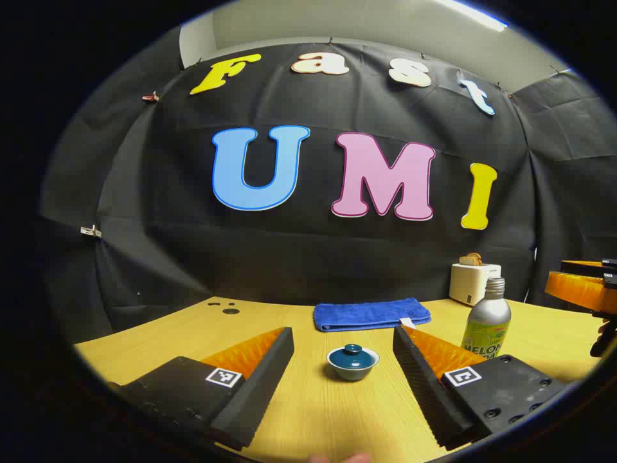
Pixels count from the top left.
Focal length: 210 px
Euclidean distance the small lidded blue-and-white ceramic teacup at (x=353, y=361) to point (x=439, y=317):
38.7 centimetres.
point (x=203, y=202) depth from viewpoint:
65.9 centimetres.
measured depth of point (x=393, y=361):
27.8 centimetres.
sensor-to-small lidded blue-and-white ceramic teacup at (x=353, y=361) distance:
24.2 centimetres.
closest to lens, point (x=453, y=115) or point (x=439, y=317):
Point (x=439, y=317).
